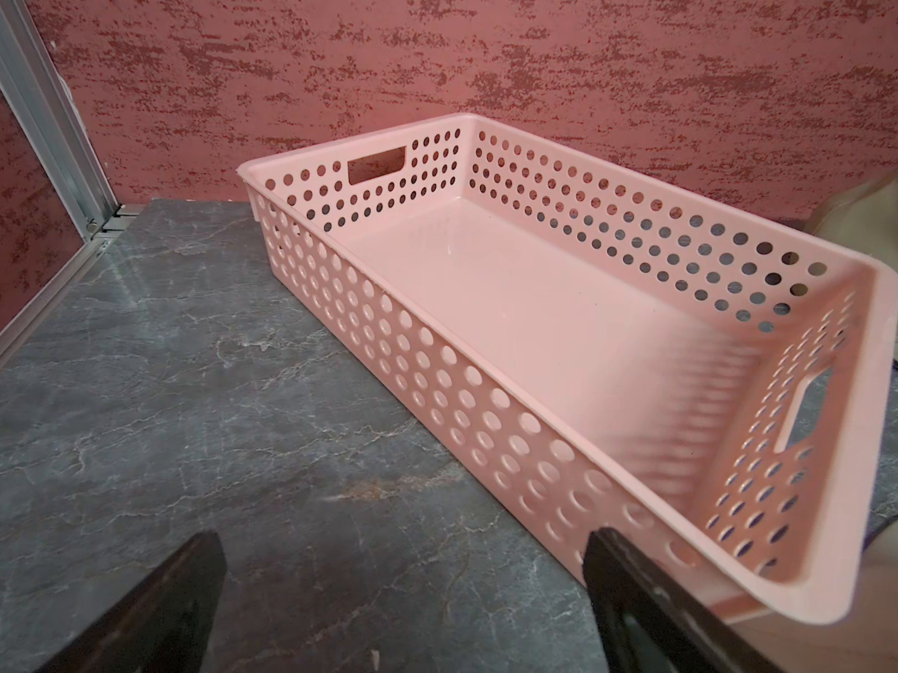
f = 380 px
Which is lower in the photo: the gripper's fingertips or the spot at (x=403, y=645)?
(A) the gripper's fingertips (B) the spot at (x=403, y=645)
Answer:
(B) the spot at (x=403, y=645)
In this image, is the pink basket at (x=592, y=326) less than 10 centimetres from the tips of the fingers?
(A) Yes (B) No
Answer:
(B) No
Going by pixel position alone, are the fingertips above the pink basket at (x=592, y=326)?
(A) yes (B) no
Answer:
(B) no
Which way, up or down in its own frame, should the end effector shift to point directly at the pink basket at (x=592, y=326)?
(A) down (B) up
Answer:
(A) down
